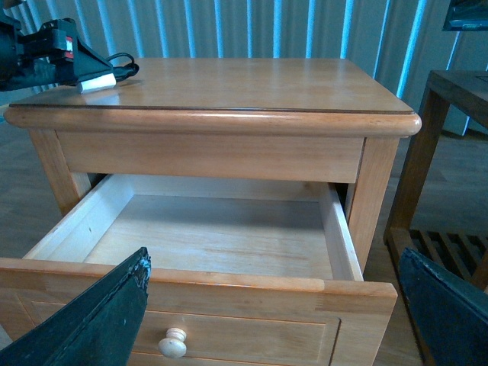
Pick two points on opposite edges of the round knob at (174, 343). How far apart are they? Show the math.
Actual span: about 2.2 cm
Edge pixels: (158, 343), (184, 343)
Span in pixels = 184 - 158 = 26 px
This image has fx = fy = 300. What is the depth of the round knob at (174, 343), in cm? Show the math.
Depth = focal length * actual span / span in pixels = 300 * 2.2 / 26 = 25.4 cm
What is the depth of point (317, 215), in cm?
48.8
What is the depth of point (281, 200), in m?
0.53
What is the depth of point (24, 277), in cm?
26.2
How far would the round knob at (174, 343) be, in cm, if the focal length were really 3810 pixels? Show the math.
Depth = focal length * actual span / span in pixels = 3810 * 2.2 / 26 = 322.4 cm
